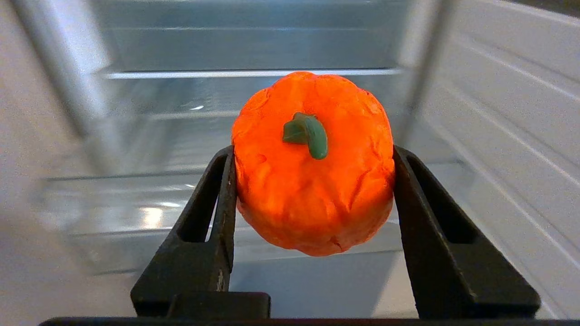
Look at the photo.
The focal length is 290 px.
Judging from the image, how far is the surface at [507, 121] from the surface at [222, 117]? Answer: Roughly 45 cm.
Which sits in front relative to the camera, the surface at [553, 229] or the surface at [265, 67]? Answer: The surface at [553, 229].
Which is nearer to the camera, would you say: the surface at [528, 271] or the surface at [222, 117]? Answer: The surface at [528, 271].
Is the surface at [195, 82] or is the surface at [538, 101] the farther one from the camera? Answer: The surface at [195, 82].
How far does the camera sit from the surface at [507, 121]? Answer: Roughly 30 cm.
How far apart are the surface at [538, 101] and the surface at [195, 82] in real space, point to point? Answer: Roughly 47 cm.
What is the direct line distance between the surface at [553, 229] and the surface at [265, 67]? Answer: Roughly 43 cm.
